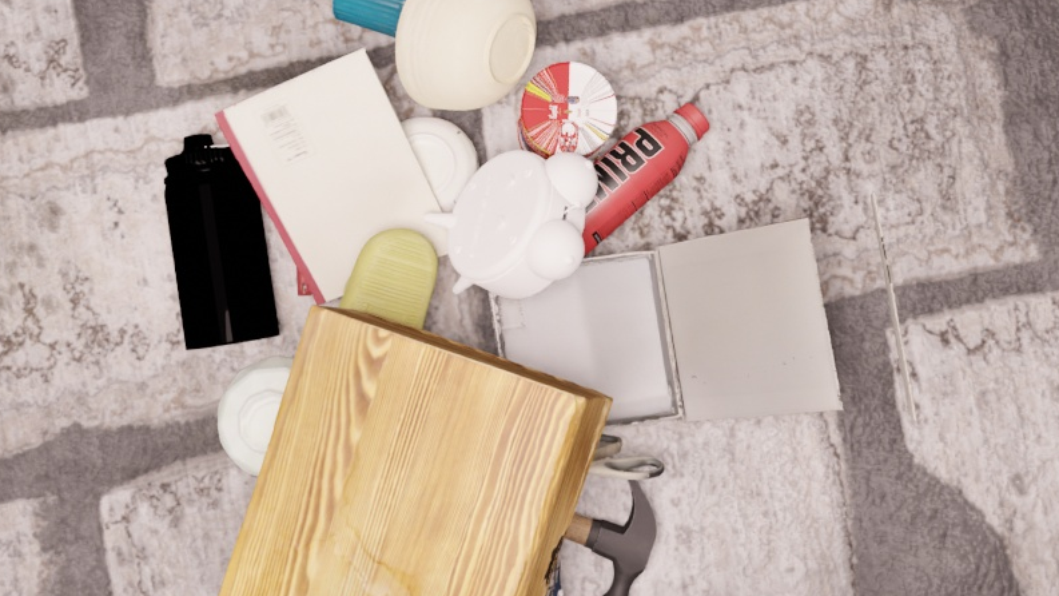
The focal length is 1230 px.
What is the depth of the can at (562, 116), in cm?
114.0
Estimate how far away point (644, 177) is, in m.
1.133
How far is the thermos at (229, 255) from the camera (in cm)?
114.1
